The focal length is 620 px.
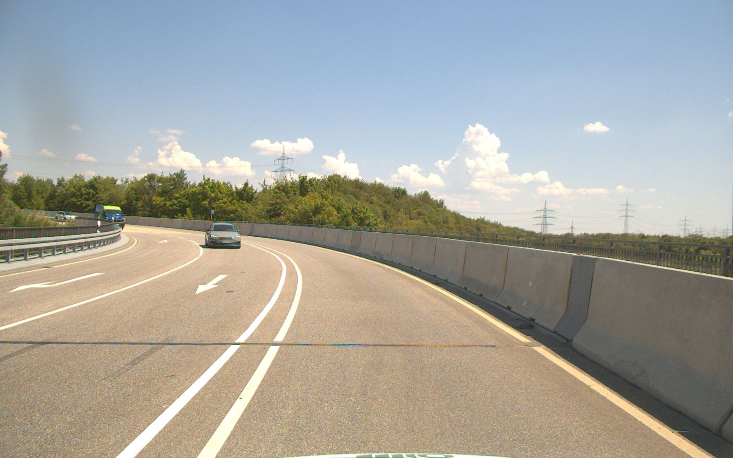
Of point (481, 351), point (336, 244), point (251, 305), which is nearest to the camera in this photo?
point (481, 351)

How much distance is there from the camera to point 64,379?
242 inches

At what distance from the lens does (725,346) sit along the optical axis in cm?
523

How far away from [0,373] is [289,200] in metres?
66.2

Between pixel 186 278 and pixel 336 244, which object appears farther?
pixel 336 244

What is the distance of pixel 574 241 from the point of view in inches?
650

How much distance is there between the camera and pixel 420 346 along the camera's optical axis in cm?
830

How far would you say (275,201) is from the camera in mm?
71867

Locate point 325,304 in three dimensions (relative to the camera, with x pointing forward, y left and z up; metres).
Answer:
(12.44, 0.96, -1.52)

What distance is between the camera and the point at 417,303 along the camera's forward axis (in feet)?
42.1

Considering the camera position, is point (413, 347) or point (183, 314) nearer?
point (413, 347)

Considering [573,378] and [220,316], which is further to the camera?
[220,316]

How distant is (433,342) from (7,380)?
5069 mm

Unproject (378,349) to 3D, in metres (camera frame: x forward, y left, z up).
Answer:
(7.92, -0.08, -1.52)

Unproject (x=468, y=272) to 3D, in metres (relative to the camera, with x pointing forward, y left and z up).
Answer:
(15.72, -2.44, -1.15)

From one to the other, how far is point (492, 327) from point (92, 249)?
23.6 meters

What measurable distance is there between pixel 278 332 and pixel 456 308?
434cm

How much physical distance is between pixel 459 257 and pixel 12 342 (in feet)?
36.8

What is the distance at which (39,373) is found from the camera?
6374mm

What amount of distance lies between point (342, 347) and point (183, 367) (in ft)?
6.93

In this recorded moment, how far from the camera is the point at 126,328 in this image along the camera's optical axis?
9.41 meters

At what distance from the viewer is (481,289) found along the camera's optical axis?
1391 cm

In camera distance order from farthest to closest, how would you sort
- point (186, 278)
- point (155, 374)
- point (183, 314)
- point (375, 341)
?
point (186, 278), point (183, 314), point (375, 341), point (155, 374)
